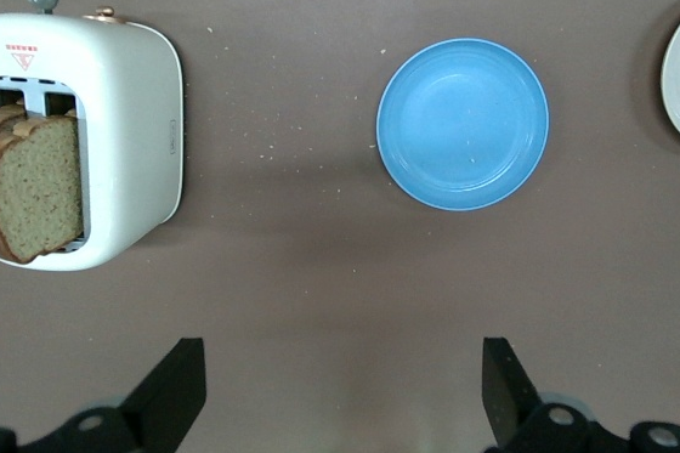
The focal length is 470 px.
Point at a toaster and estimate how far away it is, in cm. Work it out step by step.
Location: (100, 66)
Endpoints: (83, 17), (83, 269)
Span in the image = 269 - 17 = 252 px
Actual span ≈ 22.1 cm
Distance = focal length × actual span / span in the image = 470 × 22.1 / 252 = 41.2 cm
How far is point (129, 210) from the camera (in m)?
0.432
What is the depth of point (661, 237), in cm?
60.2
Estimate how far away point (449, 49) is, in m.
0.529
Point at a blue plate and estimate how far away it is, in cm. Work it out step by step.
Location: (462, 115)
Endpoints: (377, 124), (548, 124)
Span in the image = 548 - 377 = 171 px
Actual span ≈ 19.9 cm
Distance = focal length × actual span / span in the image = 470 × 19.9 / 171 = 54.7 cm
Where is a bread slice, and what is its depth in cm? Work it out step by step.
Location: (33, 194)
Endpoints: (32, 118), (32, 259)
Span in the image = 259 - 118 = 141 px
Actual span ≈ 11.1 cm
Distance = focal length × actual span / span in the image = 470 × 11.1 / 141 = 37.0 cm
